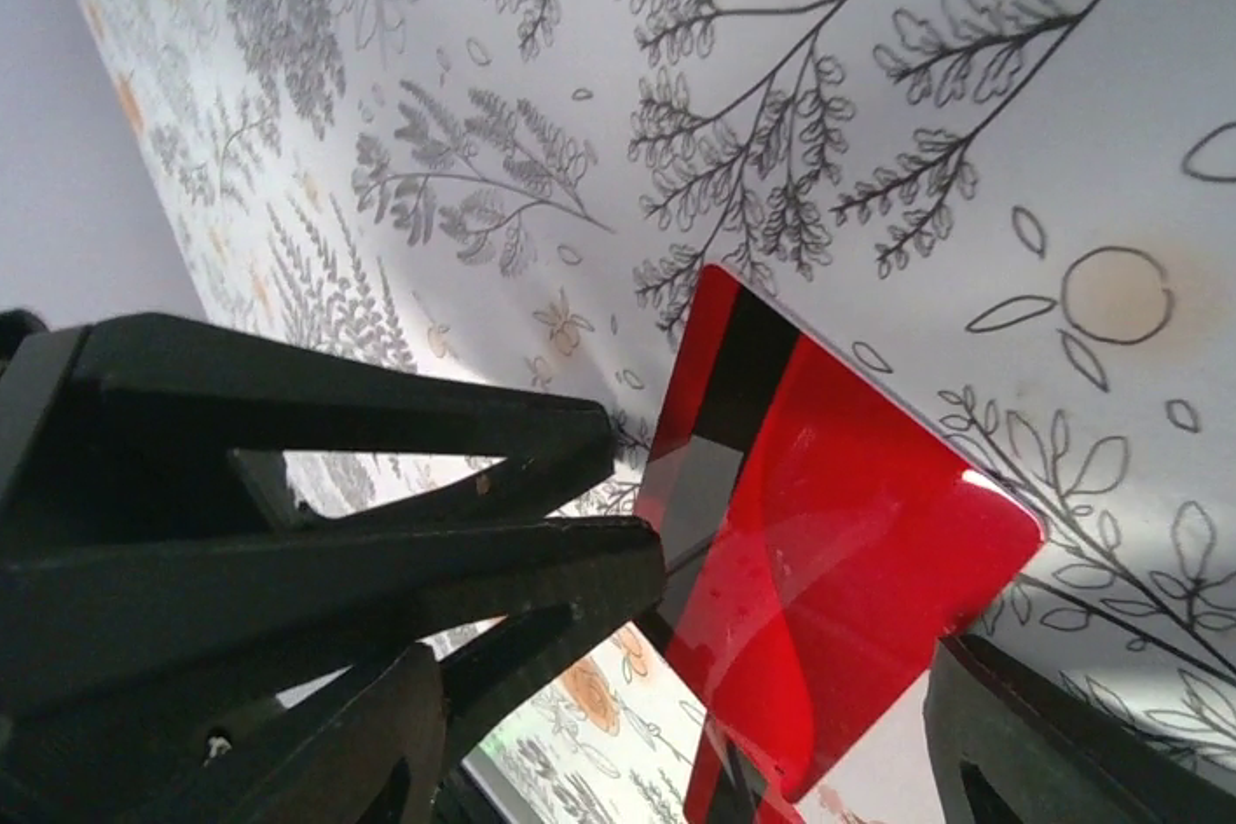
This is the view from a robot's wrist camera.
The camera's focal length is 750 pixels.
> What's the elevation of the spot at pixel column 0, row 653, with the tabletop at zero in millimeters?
85
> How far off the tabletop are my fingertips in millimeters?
26
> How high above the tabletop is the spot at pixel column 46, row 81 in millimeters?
25
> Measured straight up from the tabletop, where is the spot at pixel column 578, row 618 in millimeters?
27
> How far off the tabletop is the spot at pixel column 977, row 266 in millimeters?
0
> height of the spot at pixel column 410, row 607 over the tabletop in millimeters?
49
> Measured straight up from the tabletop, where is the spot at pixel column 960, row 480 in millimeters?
0
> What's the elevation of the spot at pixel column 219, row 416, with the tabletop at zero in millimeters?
56
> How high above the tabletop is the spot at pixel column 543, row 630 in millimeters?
31
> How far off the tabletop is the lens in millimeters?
69
